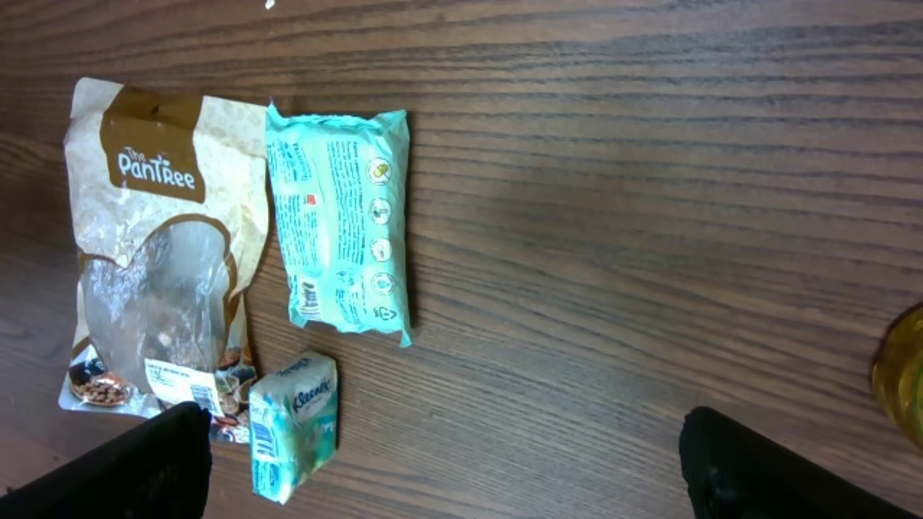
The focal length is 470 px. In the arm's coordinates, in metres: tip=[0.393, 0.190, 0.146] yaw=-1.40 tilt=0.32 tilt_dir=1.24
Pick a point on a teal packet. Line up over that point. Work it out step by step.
Teal packet: at (338, 153)
Going straight down, the gripper lands at: (543, 248)
Error right in the picture ≈ -0.098 m
Error up in the picture ≈ 0.046 m
Picture right, in the arm's axes = (cos(yaw), sin(yaw)) = (cos(-1.40), sin(-1.40)) = (0.170, -0.985)
Picture up, in the arm's axes = (-sin(yaw), cos(yaw)) = (0.985, 0.170)
Move = error right · picture right + error up · picture up = -0.098 · (0.170, -0.985) + 0.046 · (0.985, 0.170) = (0.029, 0.104) m
Target = tip + move = (0.393, 0.190) + (0.029, 0.104) = (0.422, 0.294) m
Length of the move = √(0.029² + 0.104²) = 0.108 m
Lined up to begin with (within 0.02 m)? 0.108 ≥ 0.02, so no
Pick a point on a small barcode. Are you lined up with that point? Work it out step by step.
Small barcode: at (199, 389)
Going straight down, the gripper lands at: (543, 248)
Error right in the picture ≈ -0.207 m
Error up in the picture ≈ -0.102 m
Picture right, in the arm's axes = (cos(yaw), sin(yaw)) = (cos(-1.40), sin(-1.40)) = (0.170, -0.985)
Picture up, in the arm's axes = (-sin(yaw), cos(yaw)) = (0.985, 0.170)
Move = error right · picture right + error up · picture up = -0.207 · (0.170, -0.985) + (-0.102) · (0.985, 0.170) = (-0.136, 0.187) m
Target = tip + move = (0.393, 0.190) + (-0.136, 0.187) = (0.257, 0.377) m
Length of the move = √((-0.136)² + 0.187²) = 0.231 m
Lined up (within 0.02 m)? 0.231 ≥ 0.02, so no
